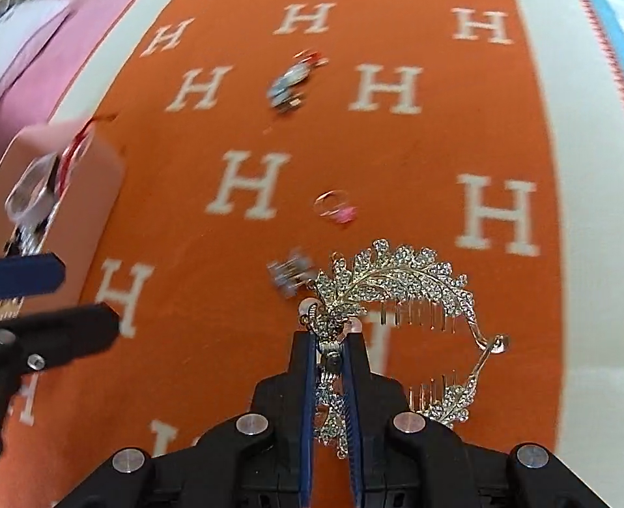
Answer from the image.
**between point x=126, y=81 and point x=359, y=25 which is further from camera**
Point x=126, y=81.

**Estimate how far from the lens point x=533, y=378 is.**
16.7 cm.

**How far into the scene is point x=274, y=342, counting from the camera?**
20.5 cm.

**Is point x=182, y=252 more than 10 cm from where the picture was taken?**
Yes.

**How far is point x=575, y=344 from me, looking through this camera?**
16.7 cm.

**Roughly how far is point x=533, y=378 from point x=359, y=25 in the actual scene?**
28.7 cm.

